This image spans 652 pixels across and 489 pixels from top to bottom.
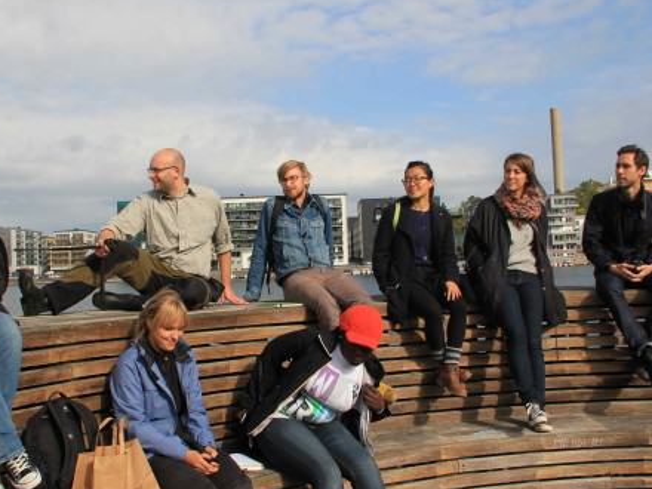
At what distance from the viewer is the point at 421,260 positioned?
20.8 feet

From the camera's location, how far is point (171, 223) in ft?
20.7

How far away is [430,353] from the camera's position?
6373 mm

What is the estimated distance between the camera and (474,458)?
19.0ft

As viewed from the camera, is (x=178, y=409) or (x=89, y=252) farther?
(x=89, y=252)

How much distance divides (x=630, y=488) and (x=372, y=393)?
2.27 metres

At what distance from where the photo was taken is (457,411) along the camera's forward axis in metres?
6.49

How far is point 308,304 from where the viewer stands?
5.93 metres

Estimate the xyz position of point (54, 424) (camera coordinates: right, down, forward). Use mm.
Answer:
(-1420, 940, 4044)

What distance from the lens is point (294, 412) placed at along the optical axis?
4.96 meters

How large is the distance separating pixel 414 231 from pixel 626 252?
6.11 ft

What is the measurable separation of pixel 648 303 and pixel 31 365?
488cm

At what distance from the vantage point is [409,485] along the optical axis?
5.58 metres

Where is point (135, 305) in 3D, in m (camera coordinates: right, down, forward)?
(-1.44, 0.47, 5.88)

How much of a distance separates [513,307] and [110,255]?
3137 millimetres

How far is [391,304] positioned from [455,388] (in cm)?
82

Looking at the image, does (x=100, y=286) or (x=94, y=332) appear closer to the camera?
(x=94, y=332)

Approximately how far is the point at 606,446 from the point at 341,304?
2255 millimetres

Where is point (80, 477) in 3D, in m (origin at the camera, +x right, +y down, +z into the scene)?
(-1.24, 1.18, 3.91)

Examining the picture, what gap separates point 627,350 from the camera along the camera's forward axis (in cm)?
661
